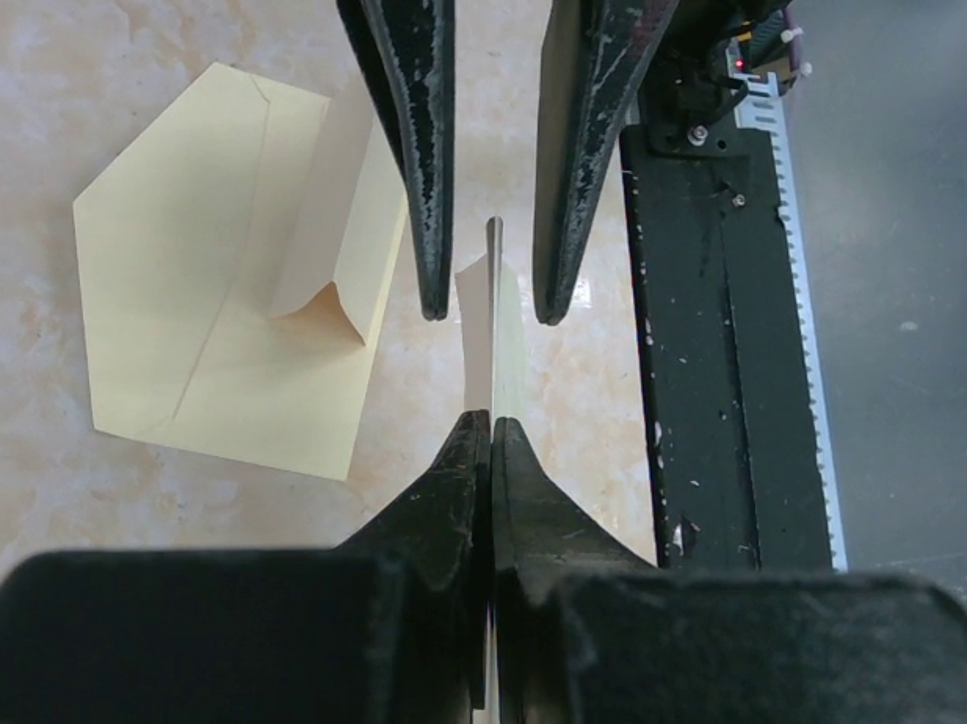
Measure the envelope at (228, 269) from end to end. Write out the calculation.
Actual size ≈ 21.9 cm
Edge pixels: (192, 451), (266, 79)
Size in pixels = √((266 - 192)² + (451 - 79)²) = 379 px
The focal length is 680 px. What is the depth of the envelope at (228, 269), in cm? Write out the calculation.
Depth = focal length × actual size / size in pixels = 680 × 21.9 / 379 = 39.3 cm
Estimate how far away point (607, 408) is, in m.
0.417
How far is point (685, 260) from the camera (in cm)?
45.1
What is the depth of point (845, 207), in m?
0.497
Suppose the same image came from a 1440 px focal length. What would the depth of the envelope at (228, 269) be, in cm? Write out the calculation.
Depth = focal length × actual size / size in pixels = 1440 × 21.9 / 379 = 83.2 cm
